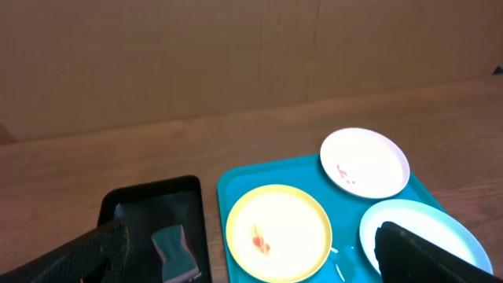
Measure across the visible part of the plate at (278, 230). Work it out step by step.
Real size ≈ 18.6 cm
Edge pixels: (225, 233), (331, 233)
Size in pixels = 331 − 225 = 106 px
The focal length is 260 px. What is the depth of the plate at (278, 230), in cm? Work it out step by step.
Depth = focal length × real size / size in pixels = 260 × 18.6 / 106 = 45.6 cm
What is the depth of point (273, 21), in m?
0.605
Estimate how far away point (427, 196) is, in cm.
50.4
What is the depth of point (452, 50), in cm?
76.3
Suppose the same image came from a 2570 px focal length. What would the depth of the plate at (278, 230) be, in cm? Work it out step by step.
Depth = focal length × real size / size in pixels = 2570 × 18.6 / 106 = 451.0 cm
